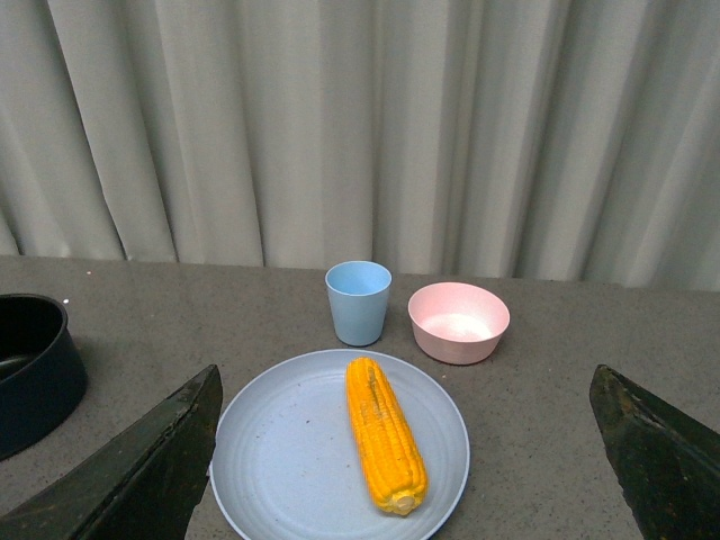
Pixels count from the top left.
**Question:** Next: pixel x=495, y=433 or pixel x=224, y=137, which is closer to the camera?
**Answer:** The nearer one is pixel x=495, y=433.

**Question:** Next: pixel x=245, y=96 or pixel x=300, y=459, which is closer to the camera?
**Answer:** The nearer one is pixel x=300, y=459.

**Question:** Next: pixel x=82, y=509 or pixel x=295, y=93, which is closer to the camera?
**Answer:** The nearer one is pixel x=82, y=509.

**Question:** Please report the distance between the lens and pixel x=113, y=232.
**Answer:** Depth: 71.8 cm.

